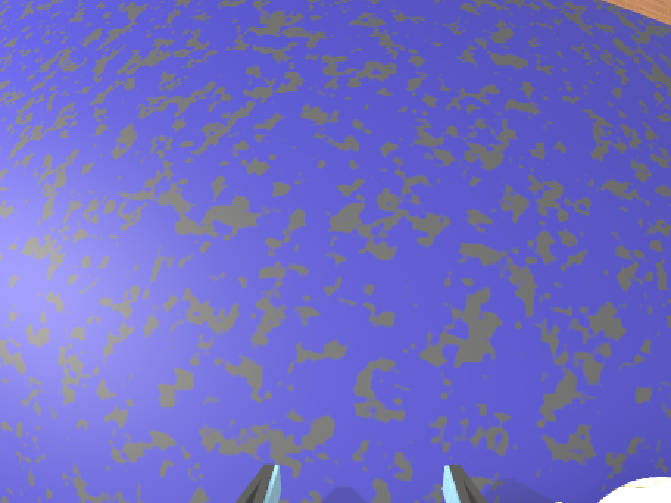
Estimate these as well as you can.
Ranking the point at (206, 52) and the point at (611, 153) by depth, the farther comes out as the point at (206, 52).
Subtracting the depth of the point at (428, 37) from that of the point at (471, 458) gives -8.6 centimetres.
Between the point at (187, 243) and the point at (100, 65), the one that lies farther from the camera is the point at (100, 65).
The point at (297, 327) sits 17.1 centimetres from the camera.
